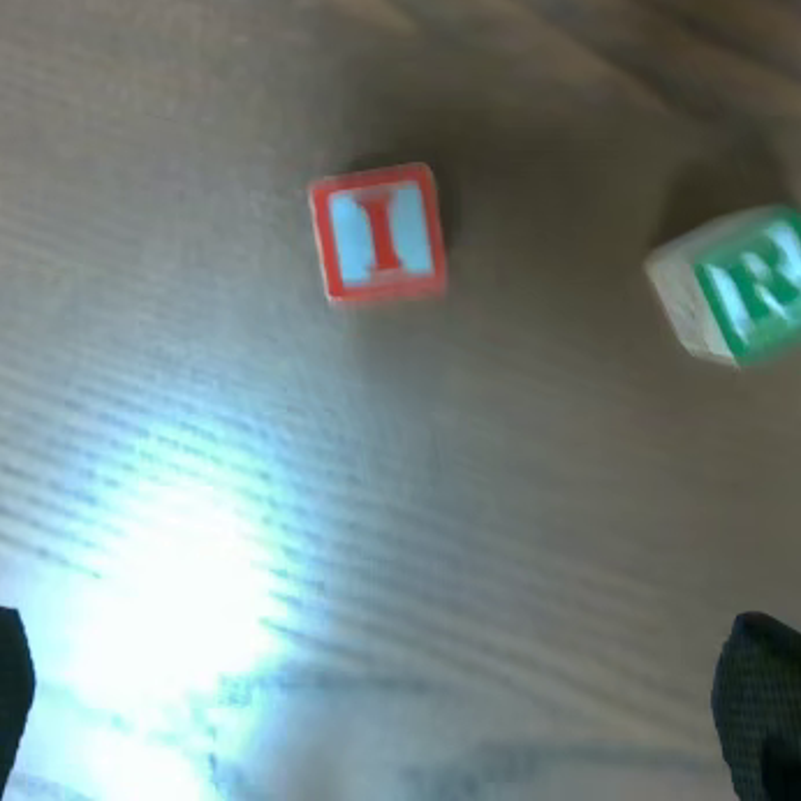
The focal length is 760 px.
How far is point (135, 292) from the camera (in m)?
0.215
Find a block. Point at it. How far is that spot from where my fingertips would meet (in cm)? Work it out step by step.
Where the fingertips would meet: pixel (359, 651), depth ≈ 9.5 cm
Block: pixel (373, 207), depth ≈ 18.1 cm
Forward = object depth - fingertip depth = 18.1 - 9.5 = 8.6 cm
Right of the fingertips ≈ 0.2 cm
Down from the fingertips ≈ -7.7 cm
Total distance = √(forward² + right² + down²) = √(8.6² + 0.2² + (-7.7)²) = 11.5 cm
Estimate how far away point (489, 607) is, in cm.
22.7
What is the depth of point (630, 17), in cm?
20.3
